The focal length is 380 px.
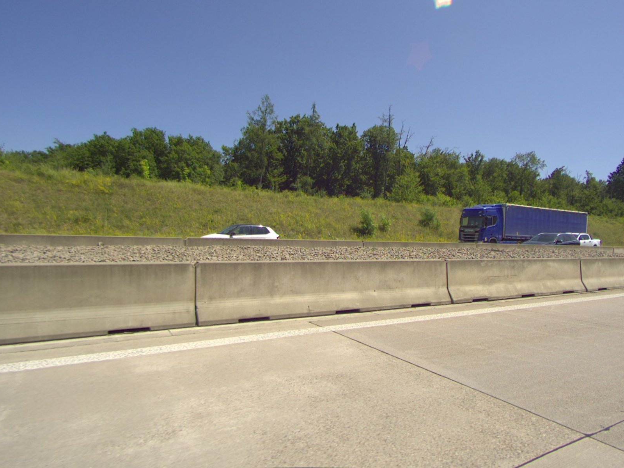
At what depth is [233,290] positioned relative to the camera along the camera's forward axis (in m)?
6.76

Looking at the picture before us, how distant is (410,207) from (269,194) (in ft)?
64.0

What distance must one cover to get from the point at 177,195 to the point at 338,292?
28.8 metres

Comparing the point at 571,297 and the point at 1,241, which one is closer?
the point at 1,241

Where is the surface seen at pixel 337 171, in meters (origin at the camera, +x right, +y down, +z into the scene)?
(4.58, -10.99, 70.21)

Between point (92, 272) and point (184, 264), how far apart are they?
1340 mm

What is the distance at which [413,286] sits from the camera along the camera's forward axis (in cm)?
885

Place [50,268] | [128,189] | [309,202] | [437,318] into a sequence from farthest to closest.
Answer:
1. [309,202]
2. [128,189]
3. [437,318]
4. [50,268]

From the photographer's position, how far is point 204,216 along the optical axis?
31907mm

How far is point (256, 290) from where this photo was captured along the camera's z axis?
697 cm

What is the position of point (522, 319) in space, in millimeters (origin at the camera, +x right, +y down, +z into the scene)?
(3897, 1517, 7135)

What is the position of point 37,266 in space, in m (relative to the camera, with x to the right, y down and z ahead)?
(-3.82, 0.44, 5.32)

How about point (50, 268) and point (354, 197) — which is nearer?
point (50, 268)

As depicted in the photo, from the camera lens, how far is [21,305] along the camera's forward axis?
17.3 ft

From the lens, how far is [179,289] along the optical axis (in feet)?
20.7

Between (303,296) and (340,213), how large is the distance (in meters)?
33.8

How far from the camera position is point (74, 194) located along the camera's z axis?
29198 millimetres

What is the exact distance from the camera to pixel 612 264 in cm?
1361

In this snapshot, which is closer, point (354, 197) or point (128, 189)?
point (128, 189)

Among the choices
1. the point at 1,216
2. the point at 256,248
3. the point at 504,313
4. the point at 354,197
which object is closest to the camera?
the point at 504,313

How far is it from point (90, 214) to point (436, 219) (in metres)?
36.3

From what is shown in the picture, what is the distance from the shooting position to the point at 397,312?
7.26m

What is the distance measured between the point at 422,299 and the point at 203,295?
199 inches
